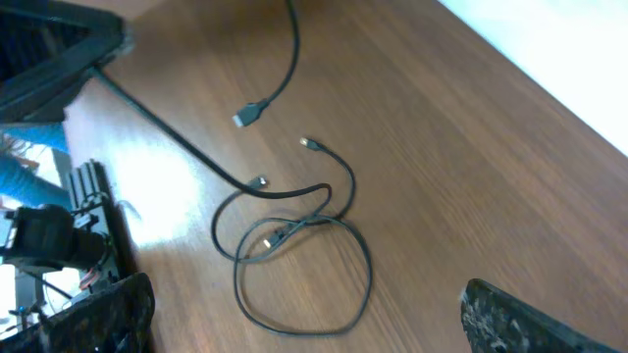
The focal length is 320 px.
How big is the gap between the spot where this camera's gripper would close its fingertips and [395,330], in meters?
0.39

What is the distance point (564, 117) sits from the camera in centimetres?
48.2

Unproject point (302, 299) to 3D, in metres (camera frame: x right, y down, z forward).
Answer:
(-0.012, 0.181, 0.465)

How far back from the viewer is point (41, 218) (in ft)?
1.41

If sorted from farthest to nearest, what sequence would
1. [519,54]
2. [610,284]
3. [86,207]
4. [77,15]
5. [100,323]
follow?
[86,207]
[519,54]
[610,284]
[77,15]
[100,323]

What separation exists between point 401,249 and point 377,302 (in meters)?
0.08

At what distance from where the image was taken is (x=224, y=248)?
1.712 ft

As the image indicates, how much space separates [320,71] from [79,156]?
53.7 centimetres

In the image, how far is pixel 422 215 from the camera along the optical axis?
47.4cm

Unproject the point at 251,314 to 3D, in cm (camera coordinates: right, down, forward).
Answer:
(-8.9, 20.6, 47.3)

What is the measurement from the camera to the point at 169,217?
56.6cm

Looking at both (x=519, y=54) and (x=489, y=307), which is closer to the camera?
(x=489, y=307)

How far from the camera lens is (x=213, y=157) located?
59.4 cm

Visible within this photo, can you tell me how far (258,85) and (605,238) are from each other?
59.9cm

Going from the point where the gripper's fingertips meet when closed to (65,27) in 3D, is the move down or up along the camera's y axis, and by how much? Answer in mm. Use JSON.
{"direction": "up", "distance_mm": 113}

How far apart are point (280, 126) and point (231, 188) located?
14.3 cm

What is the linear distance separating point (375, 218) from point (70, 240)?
45.1 centimetres

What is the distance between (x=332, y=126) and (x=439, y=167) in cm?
19.0

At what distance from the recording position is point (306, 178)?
53.7 cm

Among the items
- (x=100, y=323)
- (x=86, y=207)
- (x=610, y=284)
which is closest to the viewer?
(x=100, y=323)

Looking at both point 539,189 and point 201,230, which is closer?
point 539,189

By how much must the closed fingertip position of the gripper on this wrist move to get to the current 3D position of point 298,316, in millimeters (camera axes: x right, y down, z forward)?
(-18, 167, 363)

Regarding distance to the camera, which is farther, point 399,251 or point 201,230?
point 201,230

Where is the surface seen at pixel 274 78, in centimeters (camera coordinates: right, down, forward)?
(-7.4, -19.3, 63.4)

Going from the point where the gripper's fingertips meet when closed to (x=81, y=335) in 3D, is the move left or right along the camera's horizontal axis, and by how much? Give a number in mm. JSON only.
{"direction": "left", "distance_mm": 48}

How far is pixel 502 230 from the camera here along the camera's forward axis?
442 mm

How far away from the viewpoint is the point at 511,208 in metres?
0.45
